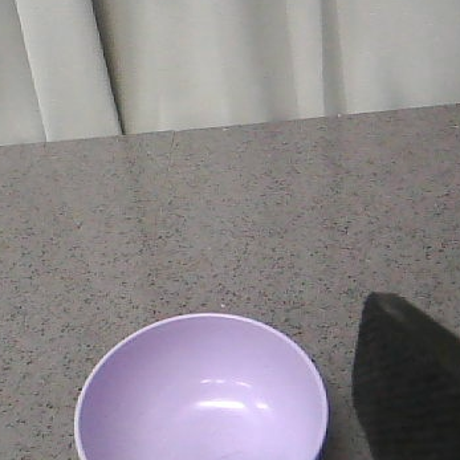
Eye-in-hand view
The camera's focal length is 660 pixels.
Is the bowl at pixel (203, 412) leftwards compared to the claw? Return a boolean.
False
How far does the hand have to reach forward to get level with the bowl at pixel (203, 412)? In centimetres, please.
21.5cm.
